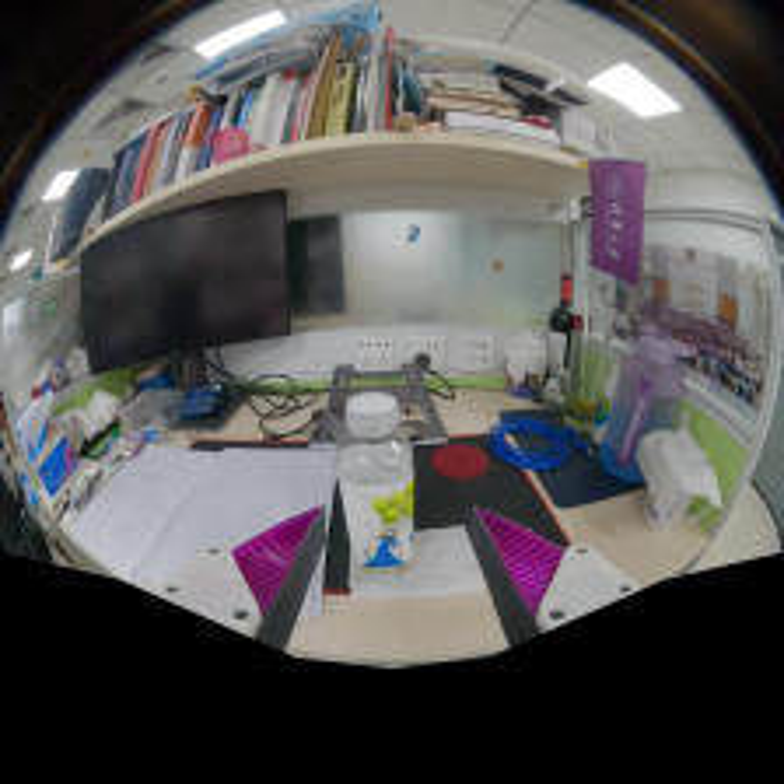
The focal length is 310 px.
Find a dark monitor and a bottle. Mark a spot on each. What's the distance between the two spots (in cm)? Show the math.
Dark monitor: pixel (197, 278), depth ≈ 50.2 cm
Bottle: pixel (372, 460), depth ≈ 20.6 cm
Difference across the image ≈ 47.9 cm
Depth difference = 50.2 - 20.6 = 29.6 cm
Straight-line distance = √(difference across the image² + depth difference²) = √(47.9² + 29.6²) = 56.3 cm
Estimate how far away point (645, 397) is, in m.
0.285
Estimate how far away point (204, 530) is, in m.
0.298
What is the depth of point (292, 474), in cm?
41.9
